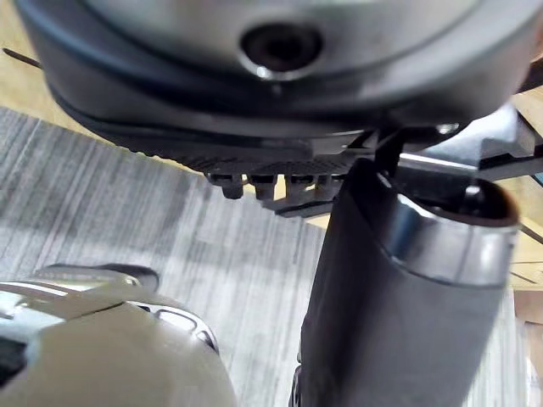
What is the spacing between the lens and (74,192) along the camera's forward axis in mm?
487

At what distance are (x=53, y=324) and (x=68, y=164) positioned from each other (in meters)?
0.53

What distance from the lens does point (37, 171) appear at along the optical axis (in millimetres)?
463

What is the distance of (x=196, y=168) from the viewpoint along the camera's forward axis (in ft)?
0.26

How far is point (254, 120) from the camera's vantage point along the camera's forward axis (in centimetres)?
5.2

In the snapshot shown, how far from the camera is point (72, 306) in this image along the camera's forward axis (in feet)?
0.37

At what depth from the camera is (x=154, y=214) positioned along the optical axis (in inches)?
21.61

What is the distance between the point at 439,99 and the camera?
48mm

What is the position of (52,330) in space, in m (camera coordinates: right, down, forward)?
(-0.094, 0.046, 0.102)

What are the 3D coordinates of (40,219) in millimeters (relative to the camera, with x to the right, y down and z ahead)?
(-441, 5, 462)

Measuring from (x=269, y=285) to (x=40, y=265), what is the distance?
466 millimetres

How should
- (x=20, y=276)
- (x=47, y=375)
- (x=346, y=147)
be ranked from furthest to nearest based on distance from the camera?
(x=20, y=276)
(x=47, y=375)
(x=346, y=147)

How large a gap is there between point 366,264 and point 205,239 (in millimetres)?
581

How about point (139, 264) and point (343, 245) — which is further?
point (139, 264)

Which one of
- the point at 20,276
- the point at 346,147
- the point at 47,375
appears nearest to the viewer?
the point at 346,147

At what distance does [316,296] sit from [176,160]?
0.06 metres

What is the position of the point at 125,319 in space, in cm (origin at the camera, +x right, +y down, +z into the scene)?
(-6.9, 4.5, 11.2)

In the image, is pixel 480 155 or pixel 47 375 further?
pixel 47 375

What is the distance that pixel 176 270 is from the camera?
0.56m

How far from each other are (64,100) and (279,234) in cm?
64.9

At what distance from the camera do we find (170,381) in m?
0.13

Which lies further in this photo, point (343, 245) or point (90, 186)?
point (90, 186)

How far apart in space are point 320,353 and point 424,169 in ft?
0.18
